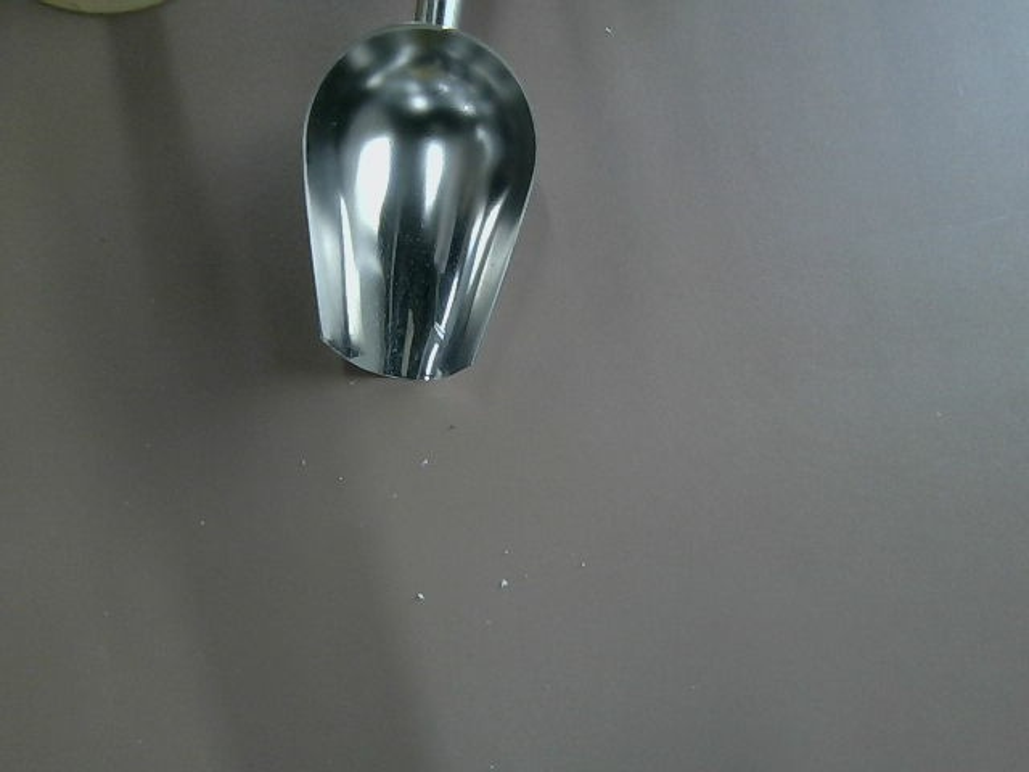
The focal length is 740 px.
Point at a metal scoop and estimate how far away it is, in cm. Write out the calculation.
Pixel: (420, 135)
Opposite edges: (306, 189), (528, 189)
Size in the image = 528 - 306 = 222 px
Physical size ≈ 9.2 cm
Distance from the camera = focal length * physical size / size in the image = 740 * 9.2 / 222 = 30.7 cm
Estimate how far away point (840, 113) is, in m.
0.351
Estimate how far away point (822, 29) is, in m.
0.350
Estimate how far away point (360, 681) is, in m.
0.347
